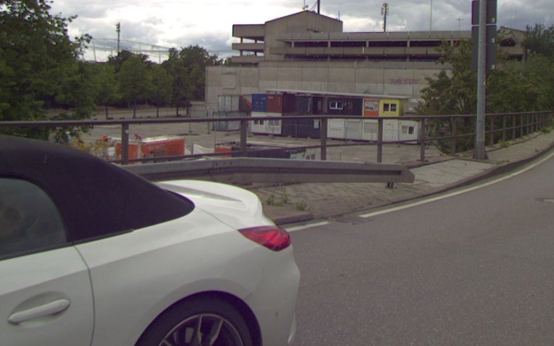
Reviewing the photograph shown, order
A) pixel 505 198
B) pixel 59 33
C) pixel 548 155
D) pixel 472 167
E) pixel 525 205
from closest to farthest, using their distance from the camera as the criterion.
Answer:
pixel 525 205 → pixel 505 198 → pixel 472 167 → pixel 548 155 → pixel 59 33

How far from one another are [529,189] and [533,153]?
24.3ft

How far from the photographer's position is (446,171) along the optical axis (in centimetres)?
1257

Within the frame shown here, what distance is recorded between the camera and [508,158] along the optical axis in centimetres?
1497

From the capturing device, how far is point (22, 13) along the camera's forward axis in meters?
17.3

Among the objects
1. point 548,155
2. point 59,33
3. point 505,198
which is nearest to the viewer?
point 505,198

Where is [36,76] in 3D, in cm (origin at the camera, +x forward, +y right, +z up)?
(1620, -678, 261)

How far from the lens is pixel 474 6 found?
1442 cm

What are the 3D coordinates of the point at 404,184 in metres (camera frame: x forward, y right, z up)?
(10.54, 2.21, -0.16)

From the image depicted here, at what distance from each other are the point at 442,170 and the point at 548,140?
1247 cm

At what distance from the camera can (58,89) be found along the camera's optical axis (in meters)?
17.7

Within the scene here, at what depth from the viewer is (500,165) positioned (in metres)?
13.9

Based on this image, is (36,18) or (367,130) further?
(367,130)

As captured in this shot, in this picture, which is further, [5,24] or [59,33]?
[59,33]

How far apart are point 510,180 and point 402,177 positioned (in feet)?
10.6

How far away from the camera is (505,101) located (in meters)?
32.1

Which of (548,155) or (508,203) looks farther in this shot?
(548,155)

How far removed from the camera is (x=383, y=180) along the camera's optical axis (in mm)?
10249

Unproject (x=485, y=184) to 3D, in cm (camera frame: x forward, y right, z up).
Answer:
(1136, 386, -18)

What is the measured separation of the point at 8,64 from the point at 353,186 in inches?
509

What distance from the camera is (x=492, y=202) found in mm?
9265

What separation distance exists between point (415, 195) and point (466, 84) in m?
24.2

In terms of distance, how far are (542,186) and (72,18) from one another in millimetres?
15148
